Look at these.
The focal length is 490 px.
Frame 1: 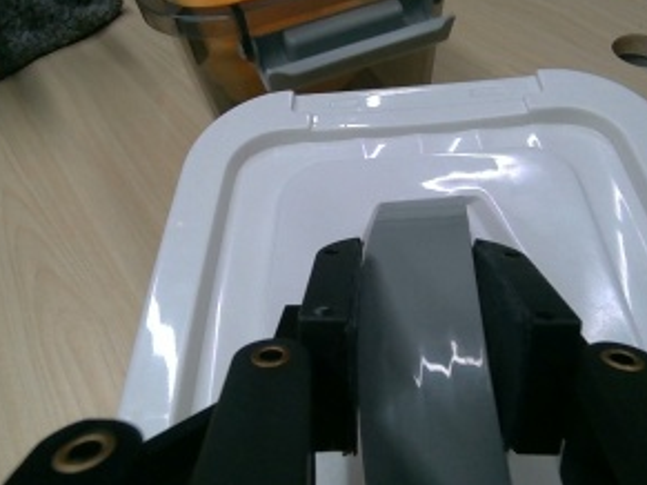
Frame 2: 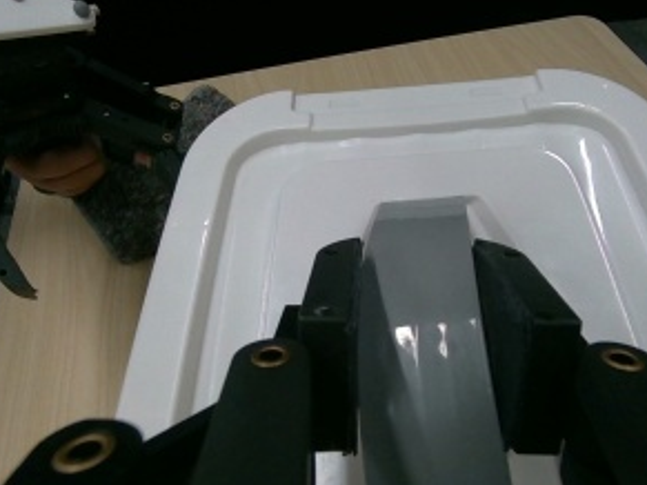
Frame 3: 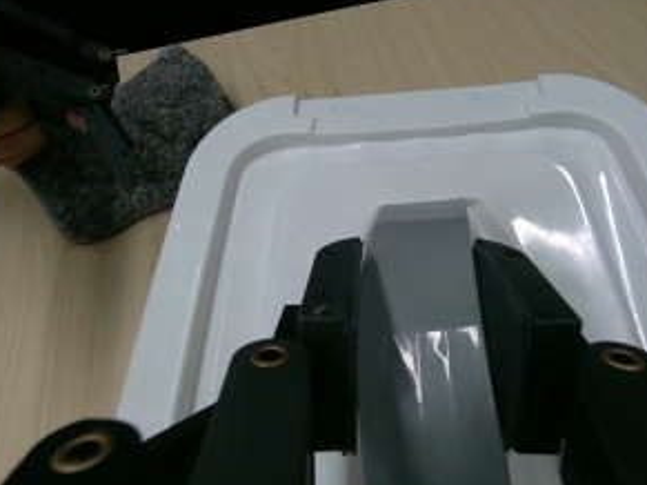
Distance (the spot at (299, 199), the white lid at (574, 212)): 9 cm
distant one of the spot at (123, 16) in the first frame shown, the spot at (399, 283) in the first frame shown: the spot at (123, 16) in the first frame shown
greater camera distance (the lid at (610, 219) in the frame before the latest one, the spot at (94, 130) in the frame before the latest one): the spot at (94, 130) in the frame before the latest one
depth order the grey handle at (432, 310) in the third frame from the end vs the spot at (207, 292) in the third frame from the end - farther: the spot at (207, 292) in the third frame from the end
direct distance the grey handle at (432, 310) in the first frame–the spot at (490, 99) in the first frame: 12 cm
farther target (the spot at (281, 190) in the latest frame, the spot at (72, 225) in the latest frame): the spot at (72, 225) in the latest frame
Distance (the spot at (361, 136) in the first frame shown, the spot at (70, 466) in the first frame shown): 14 cm
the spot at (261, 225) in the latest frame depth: 15 cm
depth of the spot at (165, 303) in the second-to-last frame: 13 cm
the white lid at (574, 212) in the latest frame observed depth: 15 cm
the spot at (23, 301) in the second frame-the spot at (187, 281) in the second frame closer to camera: the spot at (187, 281) in the second frame
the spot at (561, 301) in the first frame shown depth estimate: 7 cm
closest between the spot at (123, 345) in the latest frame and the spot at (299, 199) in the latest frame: the spot at (299, 199) in the latest frame
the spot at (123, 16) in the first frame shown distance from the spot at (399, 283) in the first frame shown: 50 cm
